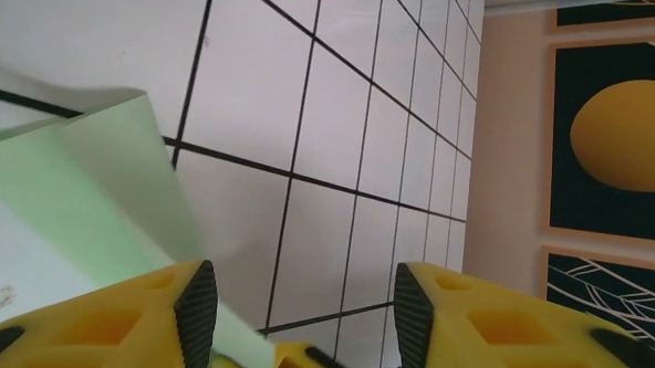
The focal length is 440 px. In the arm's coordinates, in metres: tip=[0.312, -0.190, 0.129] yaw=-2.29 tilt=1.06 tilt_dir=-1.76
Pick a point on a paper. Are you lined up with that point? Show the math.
Paper: at (87, 179)
Where the gripper would land if lowered straight down: (29, 214)
Gap right in the picture ≈ 0.022 m
Gap up in the picture ≈ 0.011 m
Picture right, in the arm's axes = (cos(yaw), sin(yaw)) = (cos(-2.29), sin(-2.29)) = (-0.659, -0.752)
Picture up, in the arm's axes = (-sin(yaw), cos(yaw)) = (0.752, -0.659)
Move = gap right × picture right + gap up × picture up = 0.022 × (-0.659, -0.752) + 0.011 × (0.752, -0.659) = (-0.006, -0.024) m
New position = tip + move = (0.312, -0.190) + (-0.006, -0.024) = (0.306, -0.214) m
Length of the move = √((-0.006)² + (-0.024)²) = 0.025 m
Lined up (within 0.02 m)? 0.025 ≥ 0.02, so no
